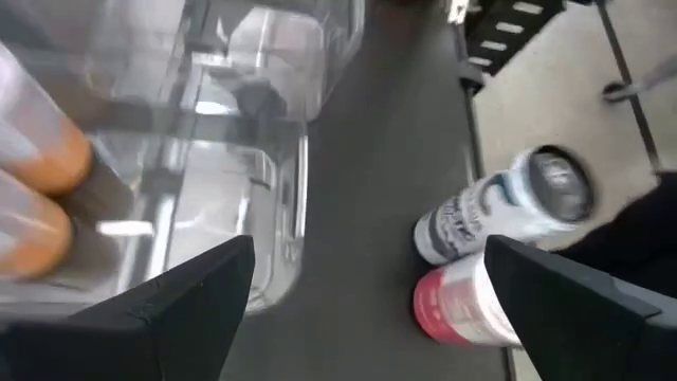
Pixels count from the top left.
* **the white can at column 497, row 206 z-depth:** 22.8 centimeters
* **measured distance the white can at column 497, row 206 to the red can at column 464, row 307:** 7.5 centimeters
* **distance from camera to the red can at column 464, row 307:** 24.1 centimeters
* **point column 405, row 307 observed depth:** 34.2 centimeters
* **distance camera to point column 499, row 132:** 159.3 centimeters
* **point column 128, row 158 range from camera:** 32.2 centimeters
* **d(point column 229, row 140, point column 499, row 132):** 152.4 centimeters
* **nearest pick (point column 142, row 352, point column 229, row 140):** point column 142, row 352
